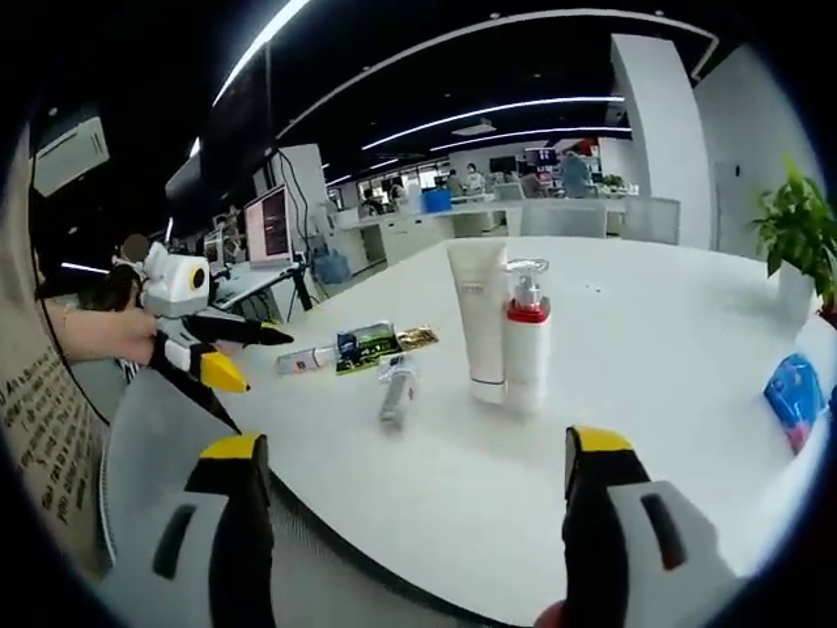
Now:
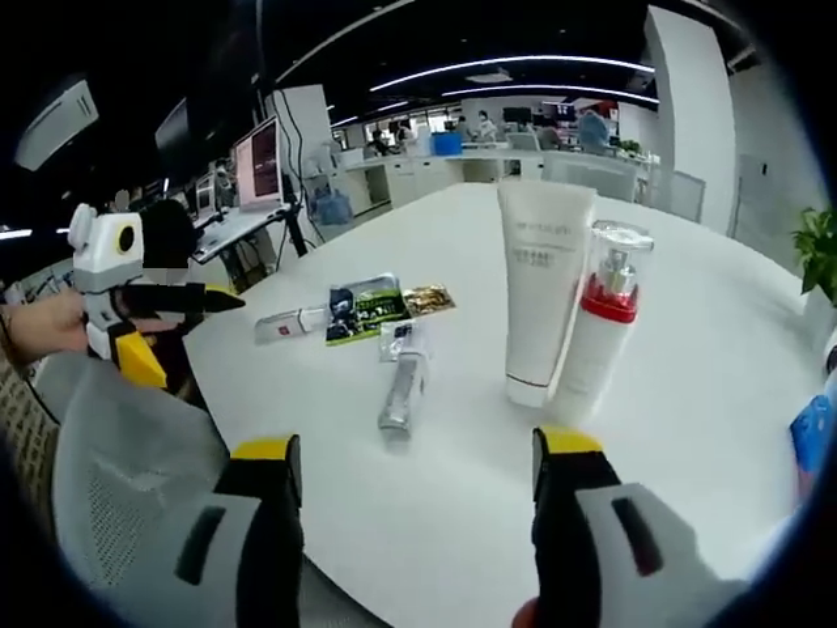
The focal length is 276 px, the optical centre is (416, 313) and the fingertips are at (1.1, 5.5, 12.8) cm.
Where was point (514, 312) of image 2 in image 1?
[468, 329]
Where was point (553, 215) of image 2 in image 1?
[483, 261]
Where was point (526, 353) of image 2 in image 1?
[482, 360]
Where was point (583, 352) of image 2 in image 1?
[516, 351]
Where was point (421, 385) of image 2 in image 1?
[410, 393]
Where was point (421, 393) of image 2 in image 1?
[411, 398]
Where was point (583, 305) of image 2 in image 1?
[510, 317]
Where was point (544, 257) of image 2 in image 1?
[480, 288]
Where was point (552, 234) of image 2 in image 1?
[483, 273]
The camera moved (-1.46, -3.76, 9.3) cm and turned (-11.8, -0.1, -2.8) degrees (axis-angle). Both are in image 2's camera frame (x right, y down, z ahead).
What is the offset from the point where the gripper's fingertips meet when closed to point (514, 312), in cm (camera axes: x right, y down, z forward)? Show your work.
Match in image 1: (468, 329)
Lens distortion: too large to triangulate
Depth ≈ 18.4 cm
Right of the camera ≈ 6.9 cm
Down from the camera ≈ -0.1 cm
From the fingertips = (right, down, depth) − fingertips = (6.9, -0.1, 18.4) − (1.1, 5.5, 12.8) = (5.8, -5.6, 5.6) cm
Between the fingers? no
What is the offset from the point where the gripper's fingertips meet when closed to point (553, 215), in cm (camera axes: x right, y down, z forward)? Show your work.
Match in image 1: (483, 261)
Lens distortion: too large to triangulate
Depth ≈ 13.6 cm
Right of the camera ≈ 7.8 cm
Down from the camera ≈ -5.6 cm
From the fingertips = (right, down, depth) − fingertips = (7.8, -5.6, 13.6) − (1.1, 5.5, 12.8) = (6.7, -11.1, 0.8) cm
Between the fingers? no
